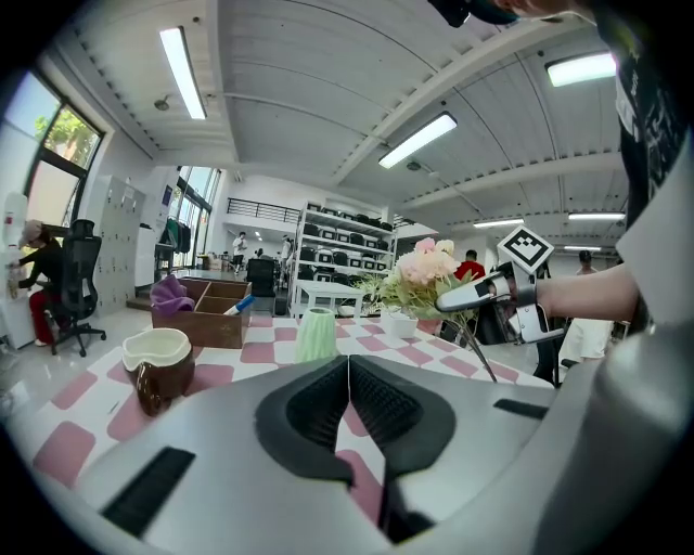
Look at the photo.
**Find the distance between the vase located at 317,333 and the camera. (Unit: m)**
0.19

